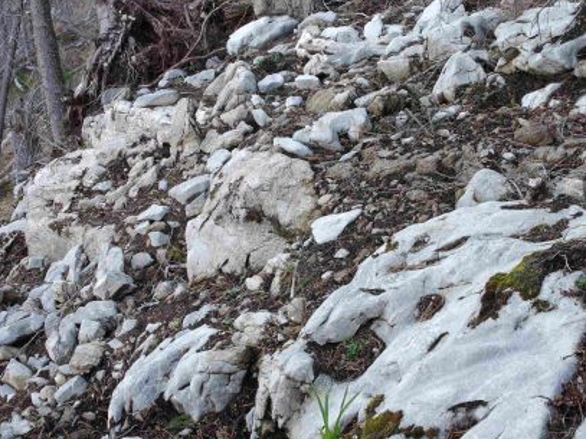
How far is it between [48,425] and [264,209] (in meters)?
1.68

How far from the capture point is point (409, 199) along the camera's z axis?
4.10 m

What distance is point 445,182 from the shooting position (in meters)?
4.16

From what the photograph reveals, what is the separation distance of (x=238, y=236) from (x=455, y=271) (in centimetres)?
168

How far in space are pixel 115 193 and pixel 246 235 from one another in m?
1.79

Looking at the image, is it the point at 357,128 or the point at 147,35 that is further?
the point at 147,35

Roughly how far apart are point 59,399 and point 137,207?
5.57ft

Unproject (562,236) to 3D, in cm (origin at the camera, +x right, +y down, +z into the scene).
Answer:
(112, 7, 312)

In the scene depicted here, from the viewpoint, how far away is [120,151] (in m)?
6.38

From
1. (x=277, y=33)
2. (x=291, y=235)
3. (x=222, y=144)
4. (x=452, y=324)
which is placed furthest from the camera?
(x=277, y=33)

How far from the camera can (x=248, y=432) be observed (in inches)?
133

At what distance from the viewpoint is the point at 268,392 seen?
3271 millimetres

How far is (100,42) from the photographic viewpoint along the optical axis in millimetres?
7366

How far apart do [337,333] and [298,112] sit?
2534mm

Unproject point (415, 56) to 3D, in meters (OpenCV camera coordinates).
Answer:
(0.90, -1.20, 5.57)

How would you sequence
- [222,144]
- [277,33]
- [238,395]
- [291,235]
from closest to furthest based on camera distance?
[238,395] < [291,235] < [222,144] < [277,33]

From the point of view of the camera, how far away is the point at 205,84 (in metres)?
6.74

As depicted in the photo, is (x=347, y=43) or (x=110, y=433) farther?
(x=347, y=43)

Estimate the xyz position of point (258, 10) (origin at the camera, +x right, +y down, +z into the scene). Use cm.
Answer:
(-33, -203, 740)

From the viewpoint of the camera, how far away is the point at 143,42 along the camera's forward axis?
7.35m

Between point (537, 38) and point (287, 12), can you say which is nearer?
point (537, 38)

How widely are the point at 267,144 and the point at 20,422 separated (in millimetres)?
2223

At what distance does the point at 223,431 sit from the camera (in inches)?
135
